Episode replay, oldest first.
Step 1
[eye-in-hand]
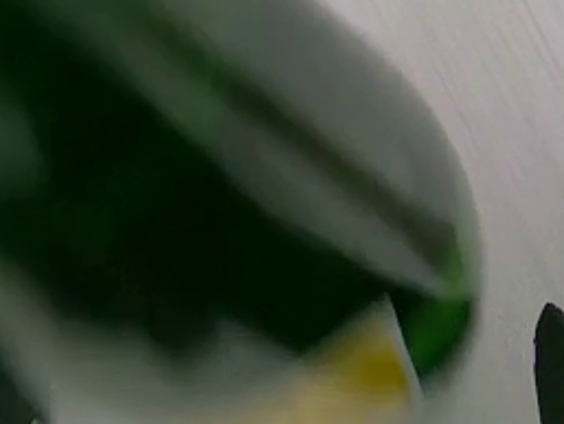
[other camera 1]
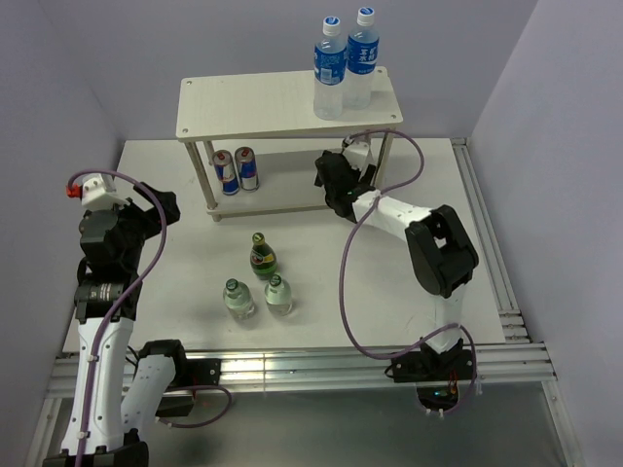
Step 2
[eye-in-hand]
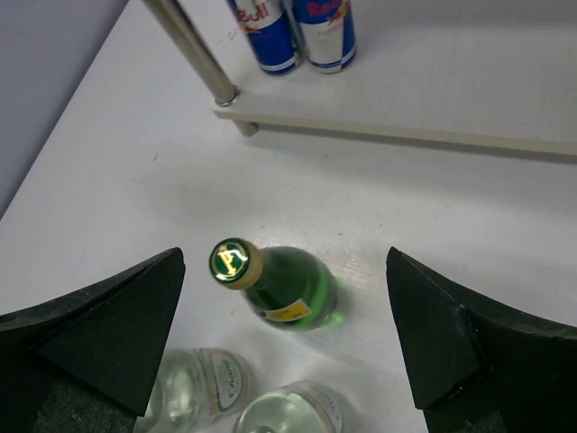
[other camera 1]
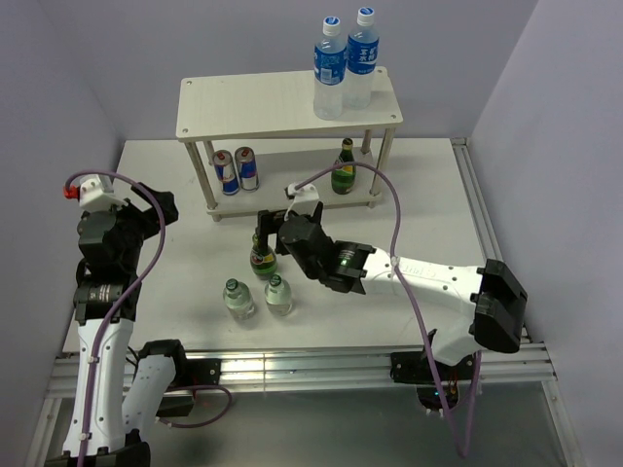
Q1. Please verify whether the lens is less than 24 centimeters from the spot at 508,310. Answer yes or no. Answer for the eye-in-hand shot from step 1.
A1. yes

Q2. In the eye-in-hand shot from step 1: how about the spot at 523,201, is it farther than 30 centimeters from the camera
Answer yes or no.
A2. no

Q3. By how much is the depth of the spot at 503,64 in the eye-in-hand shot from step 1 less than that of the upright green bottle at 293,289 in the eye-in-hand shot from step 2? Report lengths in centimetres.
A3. 3.7 centimeters

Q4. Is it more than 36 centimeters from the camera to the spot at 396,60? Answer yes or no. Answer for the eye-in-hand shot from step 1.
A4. no

